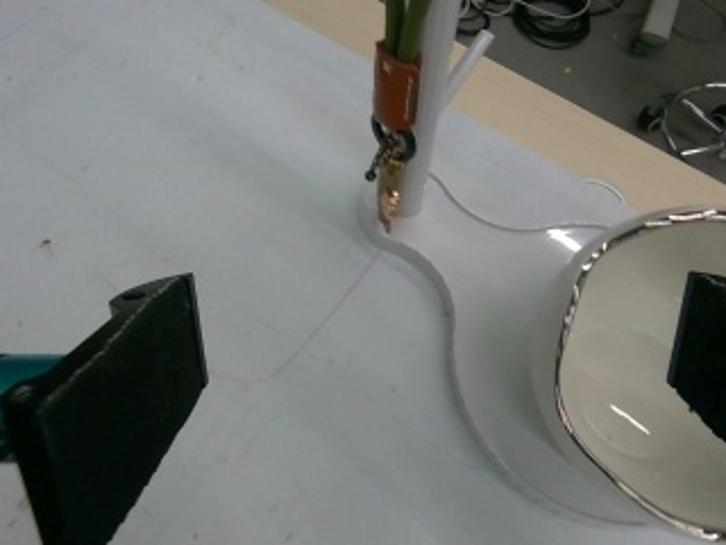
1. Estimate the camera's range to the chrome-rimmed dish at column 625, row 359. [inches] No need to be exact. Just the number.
10
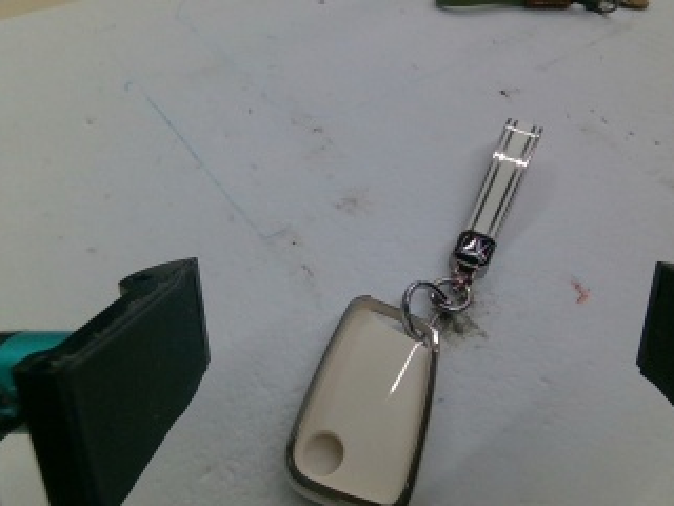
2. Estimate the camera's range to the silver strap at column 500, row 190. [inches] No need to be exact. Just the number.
8
